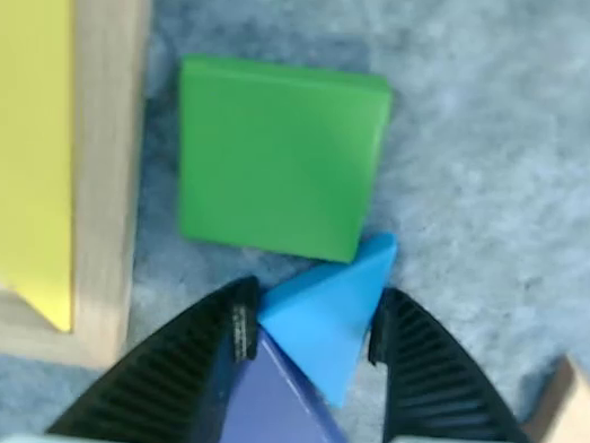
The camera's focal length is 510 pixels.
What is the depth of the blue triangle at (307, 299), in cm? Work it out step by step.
True size ≈ 2.4 cm
Opposite edges: (275, 288), (369, 322)
Apparent size = sqrt((369 - 275)^2 + (322 - 288)^2) = 100 px
Distance from the camera = focal length * true size / apparent size = 510 * 2.4 / 100 = 12.2 cm
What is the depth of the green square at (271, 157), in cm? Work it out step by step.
True size ≈ 3.8 cm
Opposite edges: (181, 147), (375, 170)
Apparent size = sqrt((375 - 181)^2 + (170 - 147)^2) = 195 px
Distance from the camera = focal length * true size / apparent size = 510 * 3.8 / 195 = 9.9 cm
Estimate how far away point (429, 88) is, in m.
0.100
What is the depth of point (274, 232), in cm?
10.8
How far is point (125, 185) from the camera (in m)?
0.108
